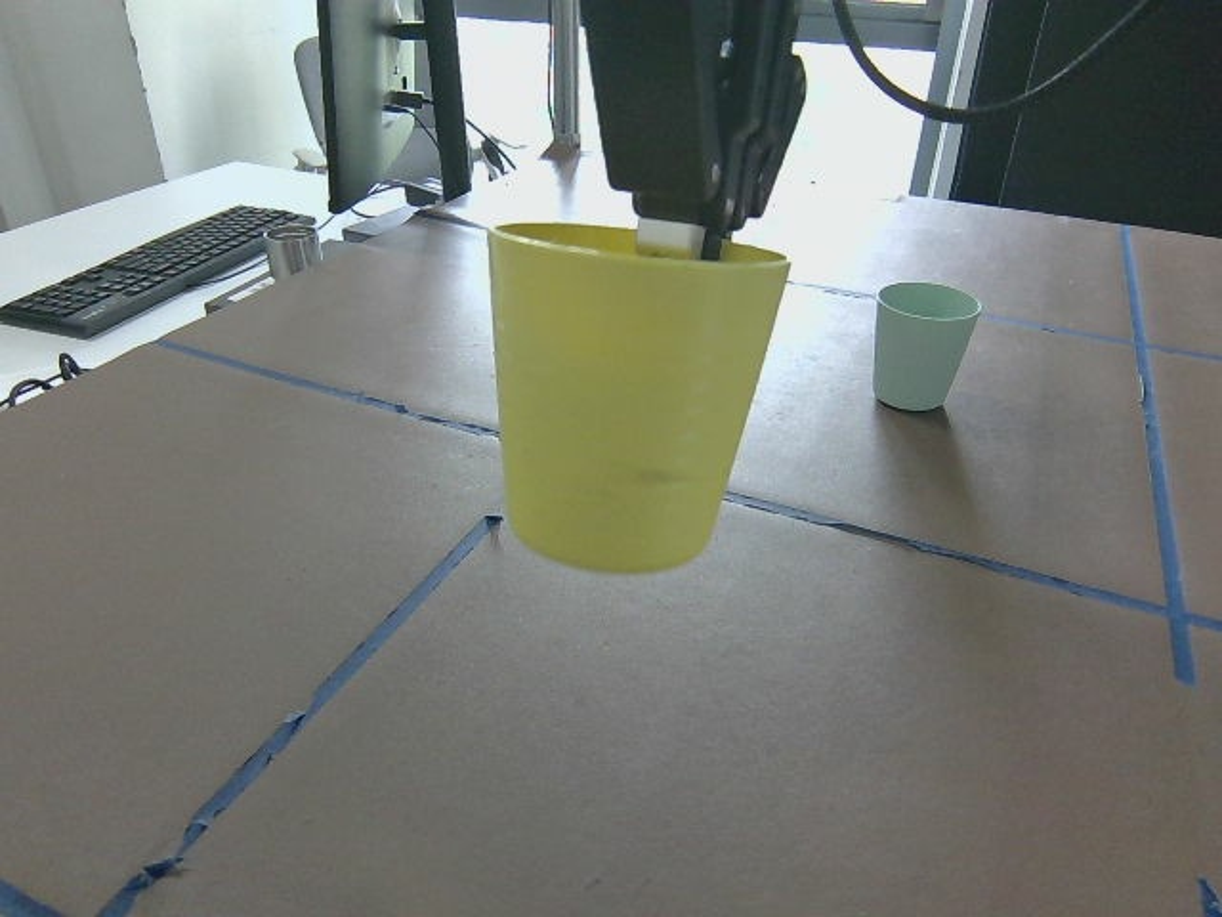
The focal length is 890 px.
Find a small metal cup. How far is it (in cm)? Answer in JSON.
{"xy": [294, 249], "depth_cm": 94.7}
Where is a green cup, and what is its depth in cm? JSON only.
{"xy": [927, 319], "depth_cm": 64.3}
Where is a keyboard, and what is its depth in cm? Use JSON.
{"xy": [86, 304], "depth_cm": 101.6}
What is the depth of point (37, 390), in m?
0.786
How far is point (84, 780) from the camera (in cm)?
39.4
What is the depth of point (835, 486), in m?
0.604
